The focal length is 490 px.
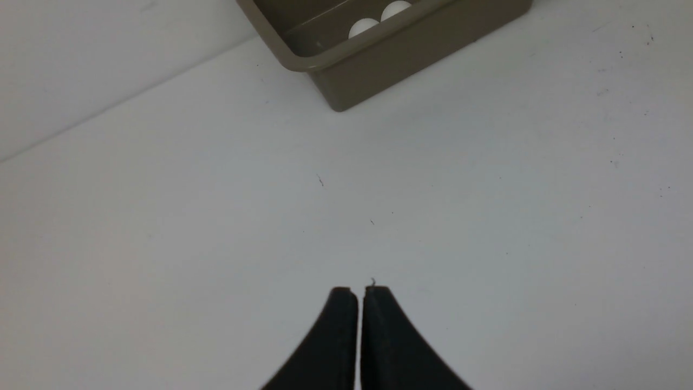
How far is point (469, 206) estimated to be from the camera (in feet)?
1.31

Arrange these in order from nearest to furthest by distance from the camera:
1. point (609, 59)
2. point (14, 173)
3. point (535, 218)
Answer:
point (535, 218)
point (609, 59)
point (14, 173)

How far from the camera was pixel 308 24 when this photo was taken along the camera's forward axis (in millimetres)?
592

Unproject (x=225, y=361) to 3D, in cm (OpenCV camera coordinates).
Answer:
(-9.2, 12.0, 36.9)

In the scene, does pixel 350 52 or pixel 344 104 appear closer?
pixel 350 52

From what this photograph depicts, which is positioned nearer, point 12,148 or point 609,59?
point 609,59

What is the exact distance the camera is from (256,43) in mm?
599

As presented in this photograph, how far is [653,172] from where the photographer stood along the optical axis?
15.07 inches

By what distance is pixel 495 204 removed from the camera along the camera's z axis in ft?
1.30

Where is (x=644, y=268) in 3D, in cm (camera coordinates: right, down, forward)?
(20.6, 4.7, 34.2)

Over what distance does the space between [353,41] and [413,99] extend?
3.90 inches

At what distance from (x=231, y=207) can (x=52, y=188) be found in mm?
221

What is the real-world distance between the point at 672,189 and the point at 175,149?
1.498 ft

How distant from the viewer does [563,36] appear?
49.1cm

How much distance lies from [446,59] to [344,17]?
0.15 m

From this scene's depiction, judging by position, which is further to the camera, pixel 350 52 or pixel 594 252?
pixel 350 52

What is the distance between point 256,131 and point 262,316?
208mm

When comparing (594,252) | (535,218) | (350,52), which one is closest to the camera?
(594,252)

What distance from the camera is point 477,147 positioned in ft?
1.43

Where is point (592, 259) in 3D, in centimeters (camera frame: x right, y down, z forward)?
(17.6, 4.2, 35.4)

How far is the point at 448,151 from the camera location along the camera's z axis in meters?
0.44

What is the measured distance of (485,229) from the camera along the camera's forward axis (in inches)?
15.19
